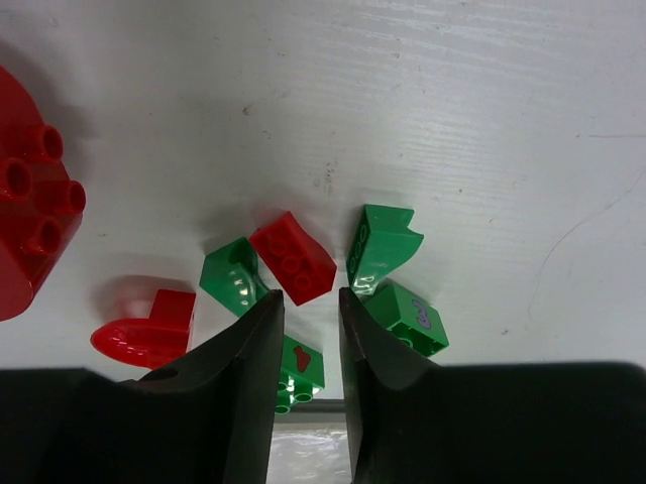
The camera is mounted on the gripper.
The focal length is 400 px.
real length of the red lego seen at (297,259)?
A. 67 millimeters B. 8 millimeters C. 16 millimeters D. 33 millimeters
D. 33 millimeters
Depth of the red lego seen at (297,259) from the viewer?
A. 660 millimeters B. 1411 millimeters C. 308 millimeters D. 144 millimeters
D. 144 millimeters
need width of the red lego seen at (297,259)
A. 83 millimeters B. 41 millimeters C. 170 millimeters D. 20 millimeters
D. 20 millimeters
